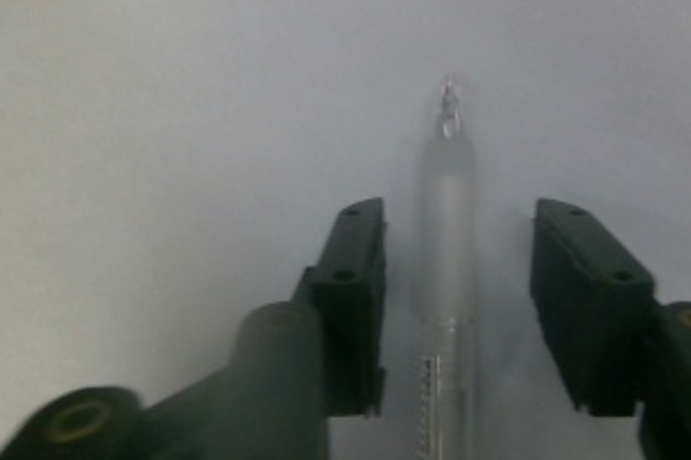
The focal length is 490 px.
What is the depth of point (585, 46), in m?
0.120
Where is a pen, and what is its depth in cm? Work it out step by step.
Pixel: (447, 284)
Edge pixels: (420, 280), (474, 280)
Size in pixels = 474 - 420 = 54 px
Real size ~ 1.2 cm
Distance = focal length * real size / size in pixels = 490 * 1.2 / 54 = 10.9 cm
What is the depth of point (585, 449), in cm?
10.6
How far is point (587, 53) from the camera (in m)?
0.119
